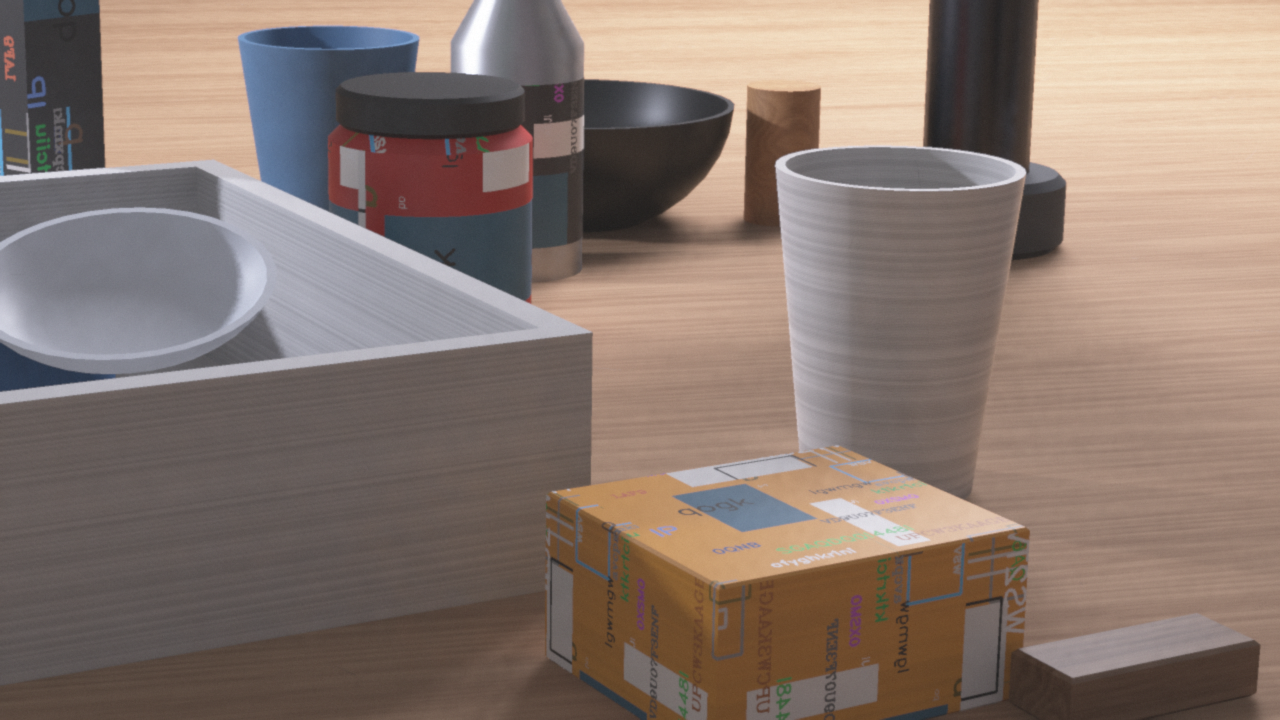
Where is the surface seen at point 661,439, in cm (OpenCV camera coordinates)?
(0.7, 2.7, 89.6)

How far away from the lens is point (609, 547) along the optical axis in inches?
25.82

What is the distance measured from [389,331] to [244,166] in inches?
22.61

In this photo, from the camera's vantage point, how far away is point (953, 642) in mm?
655

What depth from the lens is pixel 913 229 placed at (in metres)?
0.789

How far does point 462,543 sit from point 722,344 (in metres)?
0.315

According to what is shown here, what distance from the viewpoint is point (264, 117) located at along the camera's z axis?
1.188 meters

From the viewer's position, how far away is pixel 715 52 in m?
1.839

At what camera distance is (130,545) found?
0.678m

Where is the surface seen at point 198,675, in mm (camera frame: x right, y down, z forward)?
(-115, 82, 678)

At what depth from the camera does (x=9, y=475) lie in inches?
25.85

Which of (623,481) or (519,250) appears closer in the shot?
(623,481)

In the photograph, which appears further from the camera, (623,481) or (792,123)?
(792,123)

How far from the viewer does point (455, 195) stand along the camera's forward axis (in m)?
0.953

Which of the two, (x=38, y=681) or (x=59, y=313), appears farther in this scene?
(x=59, y=313)

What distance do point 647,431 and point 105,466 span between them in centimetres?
27.5

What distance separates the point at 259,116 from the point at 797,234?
448mm
